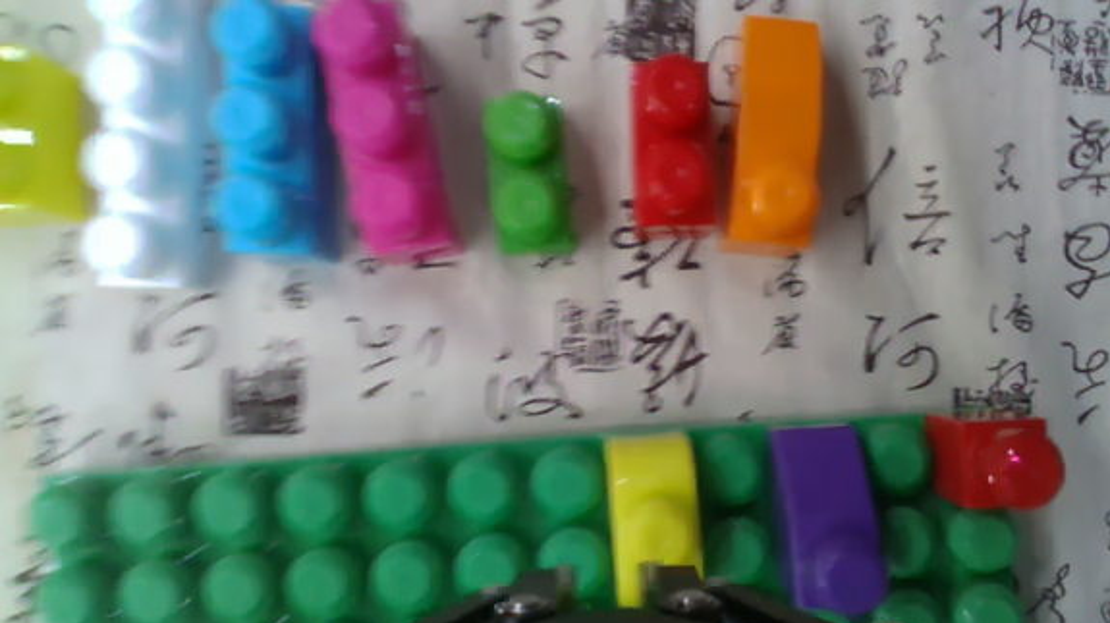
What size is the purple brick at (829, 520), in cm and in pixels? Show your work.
Physical span ≈ 6.6 cm
Endpoints: (819, 427), (839, 613)
Span in the image = √((839 − 819)² + (613 − 427)²) = 187 px
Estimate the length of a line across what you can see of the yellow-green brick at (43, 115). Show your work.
Physical span ≈ 6.3 cm
Endpoints: (43, 58), (43, 222)
Span in the image = 222 − 58 = 164 px
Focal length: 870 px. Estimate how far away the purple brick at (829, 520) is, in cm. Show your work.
Depth = focal length × physical span / span in the image = 870 × 6.6 / 187 = 30.7 cm
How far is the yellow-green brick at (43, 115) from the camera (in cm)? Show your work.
Depth = focal length × physical span / span in the image = 870 × 6.3 / 164 = 33.4 cm
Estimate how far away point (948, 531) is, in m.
0.33
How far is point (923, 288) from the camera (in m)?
0.37
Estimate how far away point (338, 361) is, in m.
0.36
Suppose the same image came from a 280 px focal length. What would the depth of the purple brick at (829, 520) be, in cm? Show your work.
Depth = focal length × physical span / span in the image = 280 × 6.6 / 187 = 9.9 cm
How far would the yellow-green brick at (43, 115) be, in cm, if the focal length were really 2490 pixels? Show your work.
Depth = focal length × physical span / span in the image = 2490 × 6.3 / 164 = 95.7 cm
